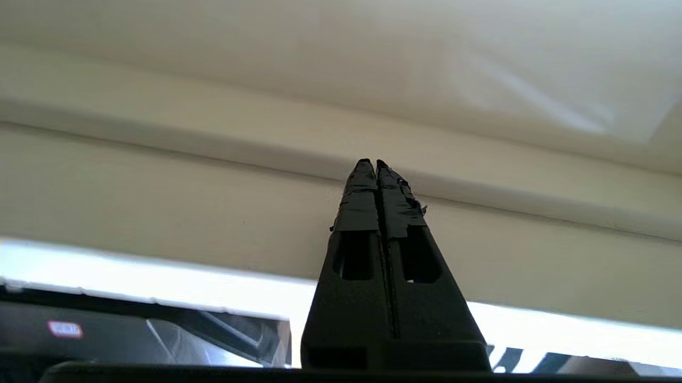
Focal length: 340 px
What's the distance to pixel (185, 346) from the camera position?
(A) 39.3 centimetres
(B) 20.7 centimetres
A
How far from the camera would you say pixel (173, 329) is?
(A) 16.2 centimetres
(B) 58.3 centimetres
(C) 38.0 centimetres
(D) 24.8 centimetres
C
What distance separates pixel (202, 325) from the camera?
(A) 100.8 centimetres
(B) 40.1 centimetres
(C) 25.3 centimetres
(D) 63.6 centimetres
B
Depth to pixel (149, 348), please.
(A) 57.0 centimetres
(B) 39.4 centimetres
B
